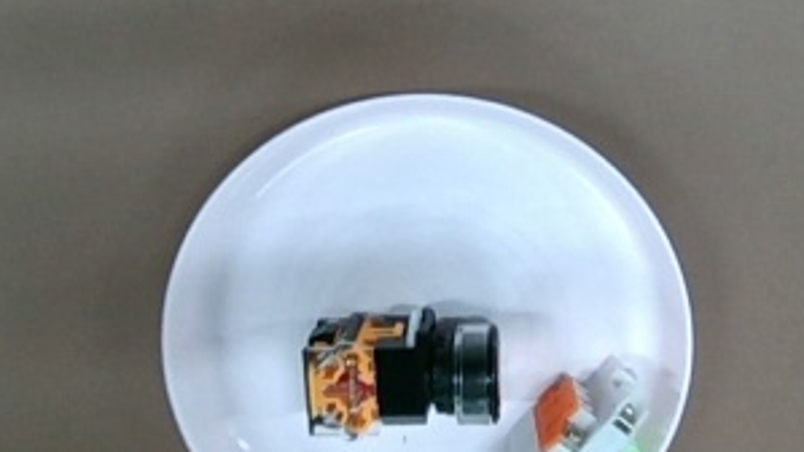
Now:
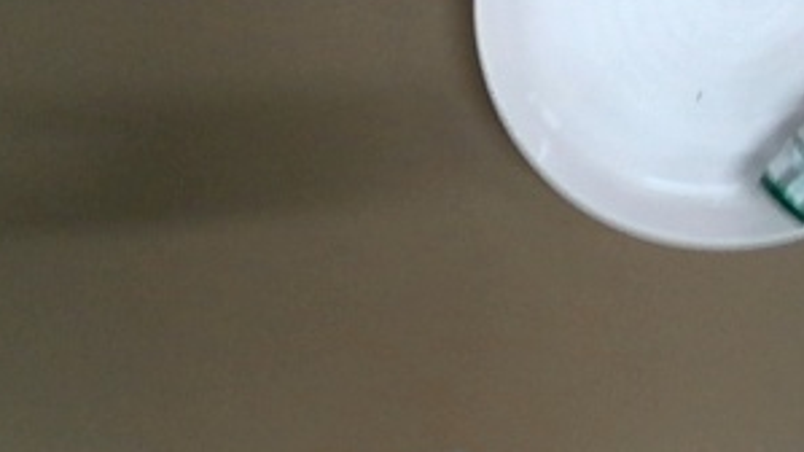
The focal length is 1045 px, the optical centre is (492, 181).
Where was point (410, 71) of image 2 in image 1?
[134, 418]
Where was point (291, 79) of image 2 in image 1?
[27, 426]
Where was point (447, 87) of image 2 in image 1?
[169, 432]
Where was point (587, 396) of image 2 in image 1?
out of view
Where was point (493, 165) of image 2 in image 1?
out of view
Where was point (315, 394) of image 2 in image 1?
out of view
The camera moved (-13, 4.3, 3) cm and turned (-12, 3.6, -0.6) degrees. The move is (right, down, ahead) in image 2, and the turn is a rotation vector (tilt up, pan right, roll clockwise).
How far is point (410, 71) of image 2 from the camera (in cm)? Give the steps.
Match in image 1: (134, 418)
Lens distortion: small
Corrected for the turn = (134, 418) rotated by (12, -3.6, 0.6) degrees = (67, 194)
Parallax in x = 67 - 410 = -343 px
Pixels from centre = 67 - 492 = -425 px
Depth = (focal length * move right - pixels from centre * move ahead) / parallax = (1045 * (-13) - (-425) * 3) / (-343) = (-13585 - (-1275)) / (-343) = -12310 / (-343) = 35.9 cm
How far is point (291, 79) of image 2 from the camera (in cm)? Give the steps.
Match in image 1: (27, 426)
Lens distortion: small
Corrected for the turn = (27, 426) rotated by (12, -3.6, 0.6) degrees = (-42, 201)
Parallax in x = -42 - 291 = -333 px
Pixels from centre = -42 - 492 = -534 px
Depth = (focal length * move right - pixels from centre * move ahead) / parallax = (1045 * (-13) - (-534) * 3) / (-333) = (-13585 - (-1602)) / (-333) = -11983 / (-333) = 36.0 cm
